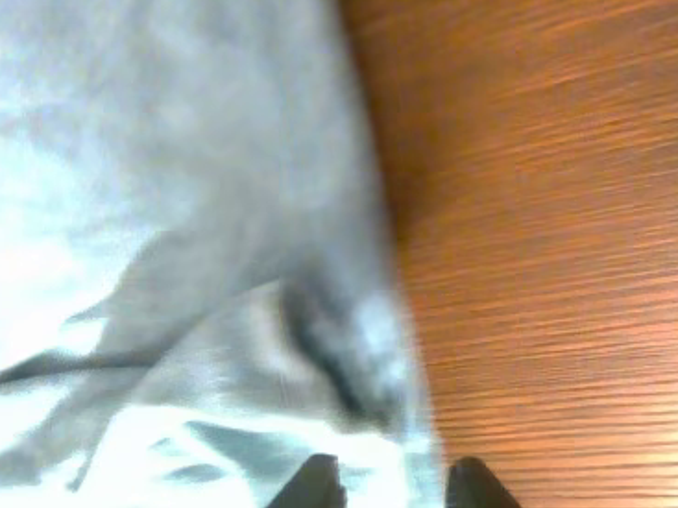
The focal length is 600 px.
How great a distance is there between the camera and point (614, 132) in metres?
0.118

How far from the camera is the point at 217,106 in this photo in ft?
0.496

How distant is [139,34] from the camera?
6.00 inches

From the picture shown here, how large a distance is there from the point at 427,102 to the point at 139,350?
0.106 meters

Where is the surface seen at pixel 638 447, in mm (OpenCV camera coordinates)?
(68, 44, 130)

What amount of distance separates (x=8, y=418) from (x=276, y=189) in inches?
4.62

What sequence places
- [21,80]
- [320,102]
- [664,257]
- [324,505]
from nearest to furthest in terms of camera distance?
[324,505]
[664,257]
[320,102]
[21,80]

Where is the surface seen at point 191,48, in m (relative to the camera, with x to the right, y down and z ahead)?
(-0.035, -0.050, 0.149)

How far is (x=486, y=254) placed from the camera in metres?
0.133

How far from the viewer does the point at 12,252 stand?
0.179 metres

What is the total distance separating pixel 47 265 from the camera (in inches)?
6.96

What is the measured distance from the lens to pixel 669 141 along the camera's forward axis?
4.51 inches

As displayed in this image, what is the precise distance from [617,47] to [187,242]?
11.3 centimetres

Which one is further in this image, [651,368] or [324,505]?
[651,368]

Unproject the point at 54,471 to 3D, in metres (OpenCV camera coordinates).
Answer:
(-0.087, 0.067, 0.190)

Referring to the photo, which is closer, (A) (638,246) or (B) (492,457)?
(A) (638,246)

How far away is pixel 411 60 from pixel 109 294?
0.346 ft

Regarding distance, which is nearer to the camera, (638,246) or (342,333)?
(638,246)

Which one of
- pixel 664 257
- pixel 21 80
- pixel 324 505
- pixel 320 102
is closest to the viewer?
pixel 324 505

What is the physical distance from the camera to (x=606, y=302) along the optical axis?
0.412 feet

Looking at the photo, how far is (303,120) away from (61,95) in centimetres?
6.8

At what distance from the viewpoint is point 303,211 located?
0.488 feet
